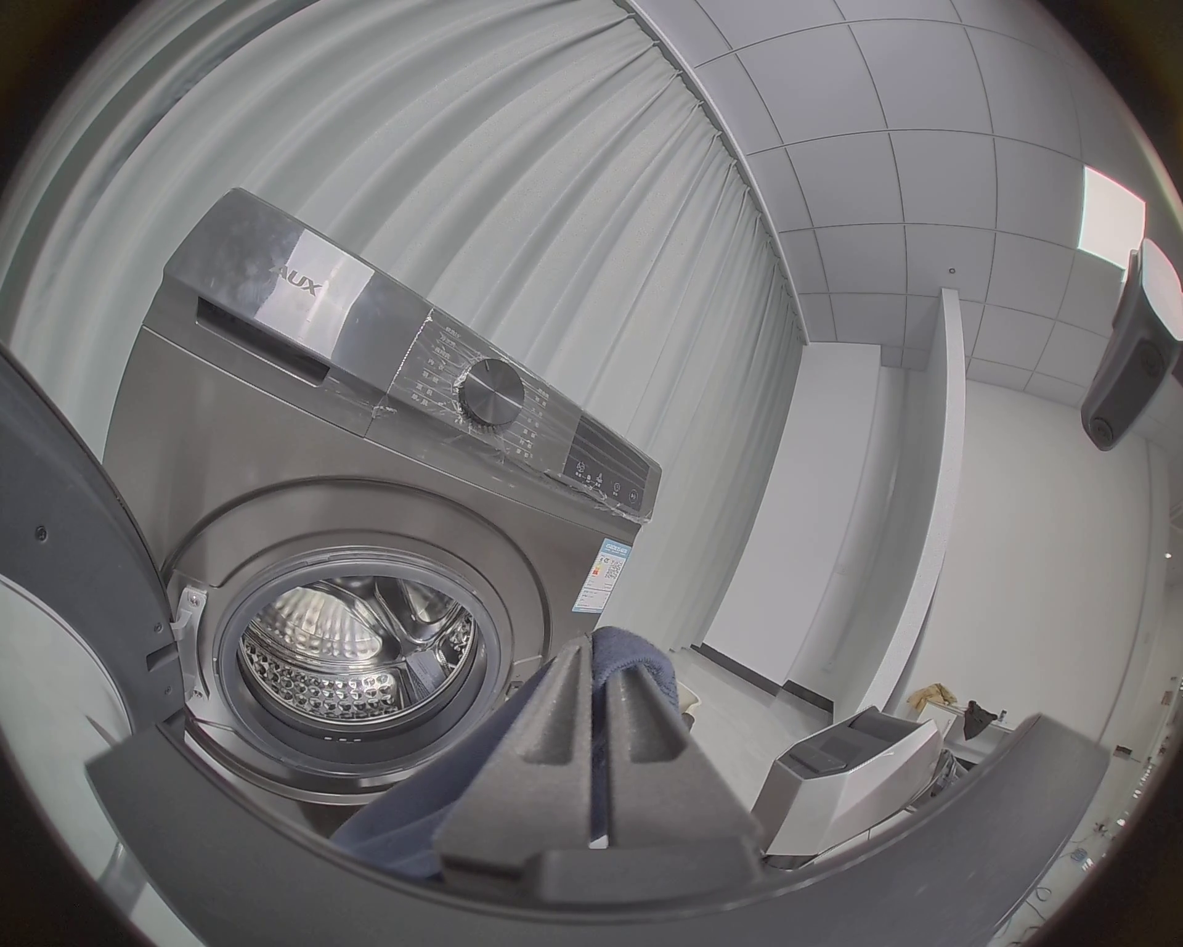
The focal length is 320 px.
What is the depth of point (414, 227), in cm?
57.3
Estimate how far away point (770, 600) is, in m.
2.063
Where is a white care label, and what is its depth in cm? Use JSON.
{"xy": [613, 553], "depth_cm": 44.4}
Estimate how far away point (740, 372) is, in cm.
172.8
